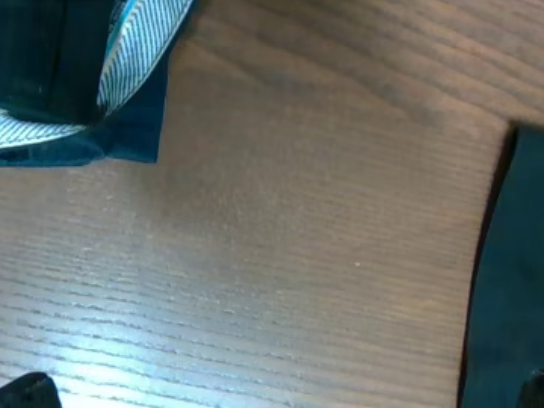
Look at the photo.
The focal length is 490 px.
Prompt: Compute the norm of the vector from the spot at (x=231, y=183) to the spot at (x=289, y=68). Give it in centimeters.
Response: That's roughly 6.7 centimeters.

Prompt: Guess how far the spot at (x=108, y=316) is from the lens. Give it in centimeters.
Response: Maybe 24.1 centimeters.

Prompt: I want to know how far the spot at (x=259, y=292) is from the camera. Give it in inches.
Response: Roughly 10.0 inches from the viewpoint.

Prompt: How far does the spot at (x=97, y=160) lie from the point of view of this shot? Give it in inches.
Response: That's 9.5 inches.

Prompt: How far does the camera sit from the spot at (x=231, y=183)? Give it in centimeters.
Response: 25.3 centimeters.

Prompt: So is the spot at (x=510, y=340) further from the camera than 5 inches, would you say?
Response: Yep.

